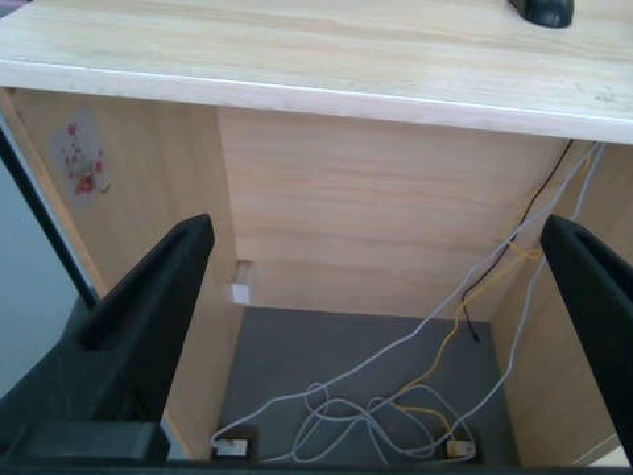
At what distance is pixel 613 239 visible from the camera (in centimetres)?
77.4

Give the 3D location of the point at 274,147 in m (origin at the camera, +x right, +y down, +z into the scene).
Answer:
(-0.082, -0.184, 0.926)

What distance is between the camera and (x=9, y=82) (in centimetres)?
32.0

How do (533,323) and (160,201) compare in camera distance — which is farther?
(533,323)

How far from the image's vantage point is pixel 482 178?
3.097ft

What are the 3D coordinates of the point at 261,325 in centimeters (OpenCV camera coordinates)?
(-15.1, 25.3, 128.0)

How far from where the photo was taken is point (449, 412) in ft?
3.687

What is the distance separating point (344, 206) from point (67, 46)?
2.426ft

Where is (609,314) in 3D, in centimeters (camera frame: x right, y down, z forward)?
(6.7, 1.8, 9.5)

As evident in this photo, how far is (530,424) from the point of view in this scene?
39.90 inches

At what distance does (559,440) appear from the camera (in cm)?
89.6

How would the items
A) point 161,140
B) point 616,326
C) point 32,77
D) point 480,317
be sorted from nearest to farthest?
point 616,326 → point 32,77 → point 161,140 → point 480,317

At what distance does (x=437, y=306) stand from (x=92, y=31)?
1.110m

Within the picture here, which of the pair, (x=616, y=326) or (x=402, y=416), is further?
(x=402, y=416)

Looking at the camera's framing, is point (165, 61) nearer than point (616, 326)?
No

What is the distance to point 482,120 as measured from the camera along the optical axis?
302mm

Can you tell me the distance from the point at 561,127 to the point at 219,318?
85.6 centimetres

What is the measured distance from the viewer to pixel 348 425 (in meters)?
1.101

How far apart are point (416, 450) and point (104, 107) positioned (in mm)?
995

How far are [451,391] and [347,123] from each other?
75.8 centimetres

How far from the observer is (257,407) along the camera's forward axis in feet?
3.716

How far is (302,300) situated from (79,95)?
36.09 inches

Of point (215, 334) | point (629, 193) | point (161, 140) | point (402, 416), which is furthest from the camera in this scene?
point (402, 416)
